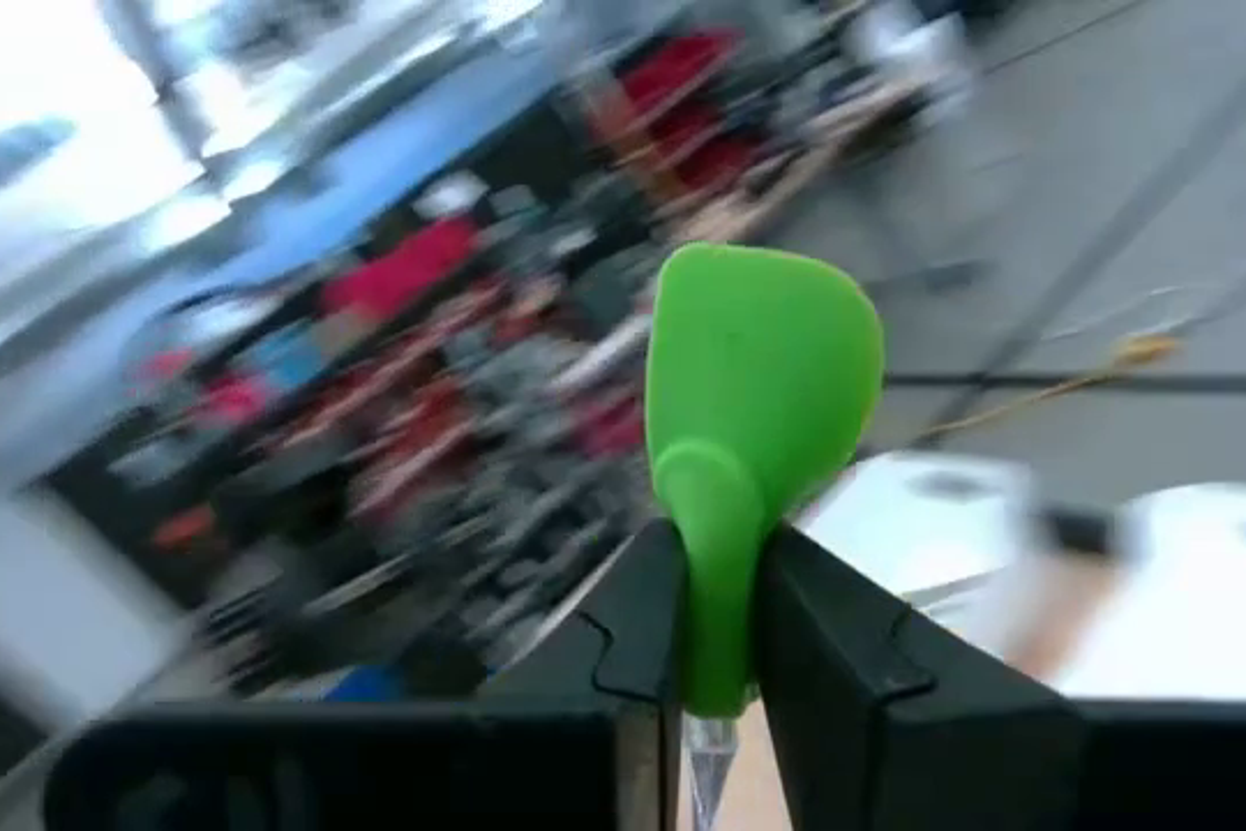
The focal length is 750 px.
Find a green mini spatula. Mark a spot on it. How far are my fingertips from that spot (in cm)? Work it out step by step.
Where the fingertips would meet: pixel (709, 547), depth ≈ 10.9 cm
Green mini spatula: pixel (762, 382), depth ≈ 9.4 cm
Ahead = object depth - fingertip depth = 9.4 - 10.9 = -1.5 cm
Right of the fingertips ≈ 0.5 cm
Down from the fingertips ≈ -2.3 cm
Distance = √(ahead² + right² + down²) = √((-1.5)² + 0.5² + (-2.3)²) = 2.8 cm
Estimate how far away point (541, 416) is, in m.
2.193
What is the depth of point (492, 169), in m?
3.620
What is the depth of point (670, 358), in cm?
9.8
